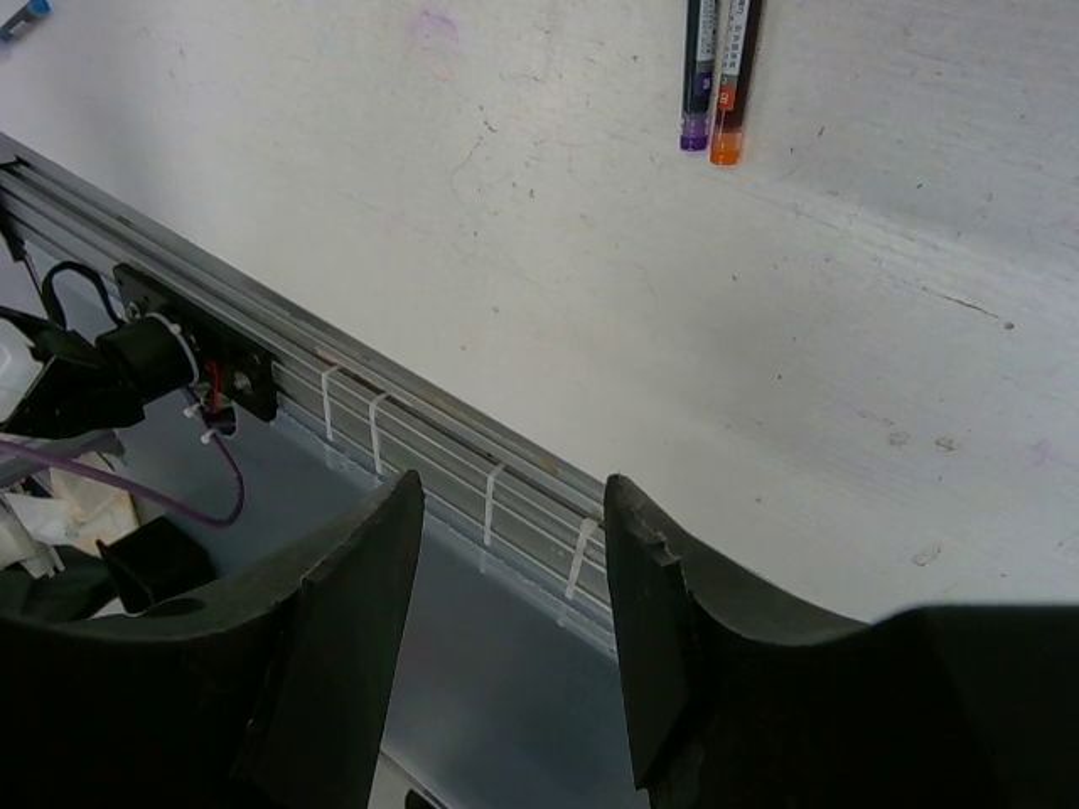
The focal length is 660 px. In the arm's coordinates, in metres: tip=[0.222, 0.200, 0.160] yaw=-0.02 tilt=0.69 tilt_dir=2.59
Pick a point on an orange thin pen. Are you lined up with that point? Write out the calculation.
Orange thin pen: at (744, 26)
Going straight down, the gripper lands at: (751, 292)
Offset right in the image ≈ -0.012 m
Offset up in the image ≈ 0.088 m
Image right, in the arm's axes = (cos(yaw), sin(yaw)) = (cos(-0.02), sin(-0.02)) = (1.000, -0.020)
Image up, in the arm's axes = (-sin(yaw), cos(yaw)) = (0.020, 1.000)
Move = offset right * image right + offset up * image up = -0.012 * (1.000, -0.020) + 0.088 * (0.020, 1.000) = (-0.010, 0.088) m
New position = tip + move = (0.222, 0.200) + (-0.010, 0.088) = (0.212, 0.288) m
Length of the move = sqrt((-0.010)^2 + 0.088^2) = 0.089 m
Lined up (within 0.02 m)? 0.089 >= 0.02, so no
